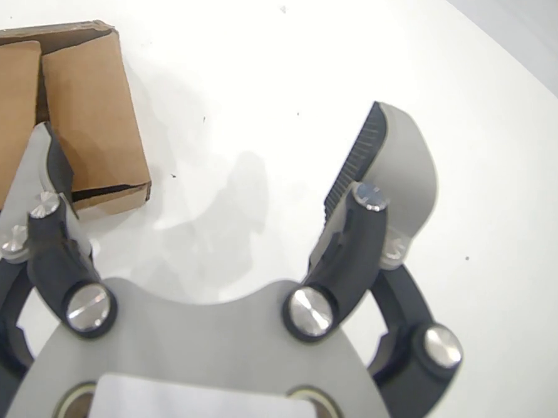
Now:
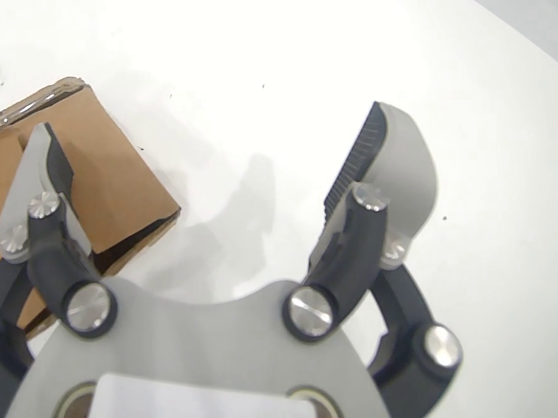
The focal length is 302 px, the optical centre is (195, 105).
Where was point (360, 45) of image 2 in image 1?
[390, 76]
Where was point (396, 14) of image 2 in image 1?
[423, 47]
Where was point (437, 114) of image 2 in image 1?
[461, 152]
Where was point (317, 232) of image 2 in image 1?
hidden
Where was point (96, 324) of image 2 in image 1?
on the gripper
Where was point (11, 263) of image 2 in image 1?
on the gripper
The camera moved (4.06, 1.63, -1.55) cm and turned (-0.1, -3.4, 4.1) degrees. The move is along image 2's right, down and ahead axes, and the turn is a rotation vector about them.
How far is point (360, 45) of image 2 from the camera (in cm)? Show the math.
In image 1: (390, 76)
Lens distortion: small
With the camera's turn undone = (390, 76) rotated by (0.1, 3.4, -4.1) degrees = (414, 59)
Shift in x = 414 − 360 = 54 px
Pixels from centre = 414 − 195 = 219 px
Depth = (focal length × move right − pixels from centre × move ahead) ÷ shift = (302 × 4.06 − 219 × (-1.55)) ÷ 54 = (1226.12 − (-339.45)) ÷ 54 = 1565.57 ÷ 54 = 29.0 cm
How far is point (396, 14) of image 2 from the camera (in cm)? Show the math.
In image 1: (423, 47)
Lens distortion: small
With the camera's turn undone = (423, 47) rotated by (0.1, 3.4, -4.1) degrees = (447, 26)
Shift in x = 447 − 396 = 51 px
Pixels from centre = 447 − 195 = 252 px
Depth = (focal length × move right − pixels from centre × move ahead) ÷ shift = (302 × 4.06 − 252 × (-1.55)) ÷ 51 = (1226.12 − (-390.6)) ÷ 51 = 1616.72 ÷ 51 = 31.7 cm
